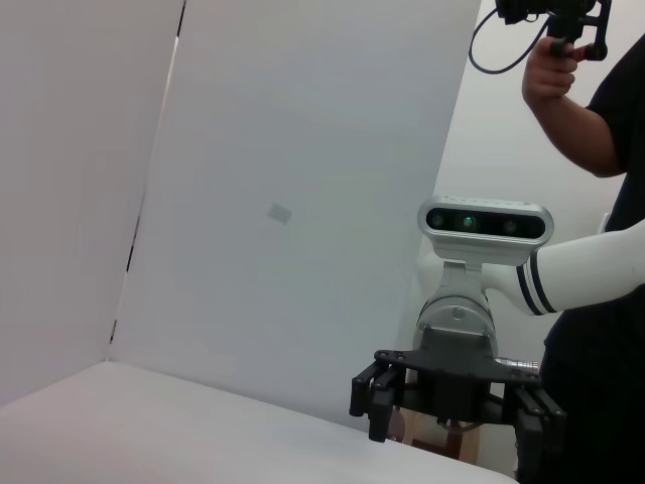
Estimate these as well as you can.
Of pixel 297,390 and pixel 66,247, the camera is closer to pixel 66,247.
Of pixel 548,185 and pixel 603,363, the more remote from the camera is pixel 548,185.
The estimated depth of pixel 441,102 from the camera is 84.7 cm.
